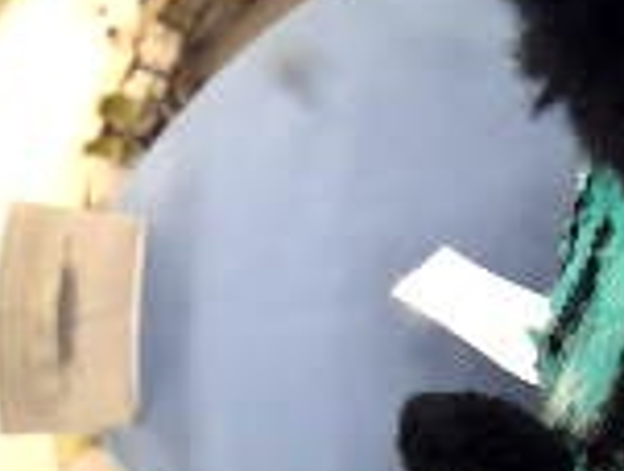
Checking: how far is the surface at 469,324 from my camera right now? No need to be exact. 90 mm
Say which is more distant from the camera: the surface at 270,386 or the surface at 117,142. the surface at 117,142
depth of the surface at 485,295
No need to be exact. 88 mm
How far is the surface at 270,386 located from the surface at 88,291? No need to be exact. 249 mm
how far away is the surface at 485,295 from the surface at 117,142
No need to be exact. 3315 mm
